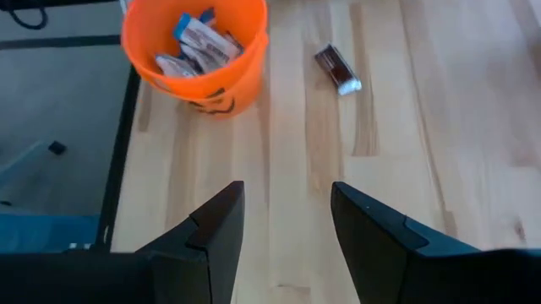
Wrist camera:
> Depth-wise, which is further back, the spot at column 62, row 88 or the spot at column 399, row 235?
the spot at column 62, row 88
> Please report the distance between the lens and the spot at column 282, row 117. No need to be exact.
35 cm
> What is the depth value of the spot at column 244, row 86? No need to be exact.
30 cm
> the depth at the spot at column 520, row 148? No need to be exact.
31 cm
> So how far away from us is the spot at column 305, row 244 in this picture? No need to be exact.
30 cm
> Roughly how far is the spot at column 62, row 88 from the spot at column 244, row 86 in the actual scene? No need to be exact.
162 cm
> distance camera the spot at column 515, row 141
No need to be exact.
31 cm
